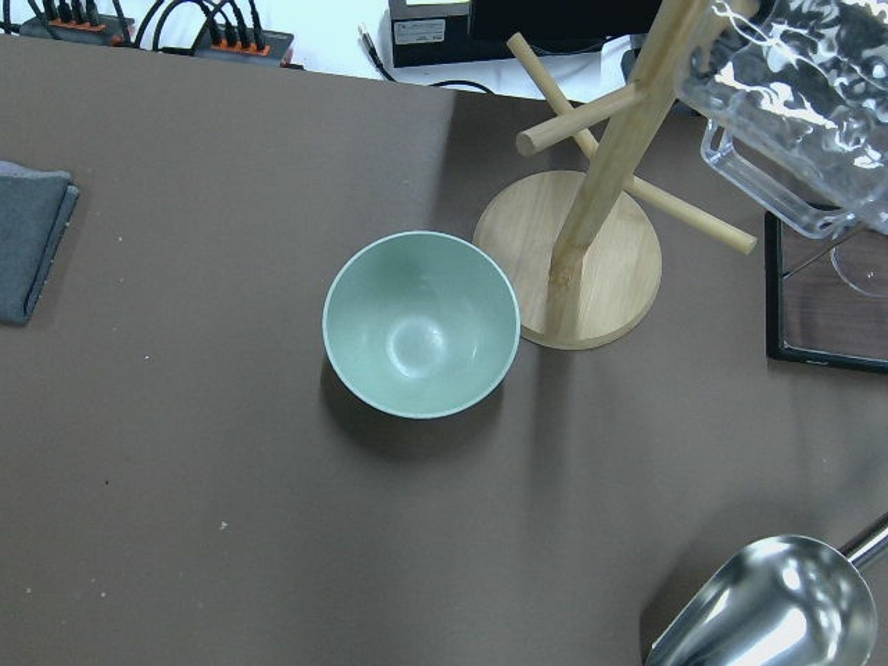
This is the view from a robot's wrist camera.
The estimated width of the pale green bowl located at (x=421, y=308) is 13.4 cm.
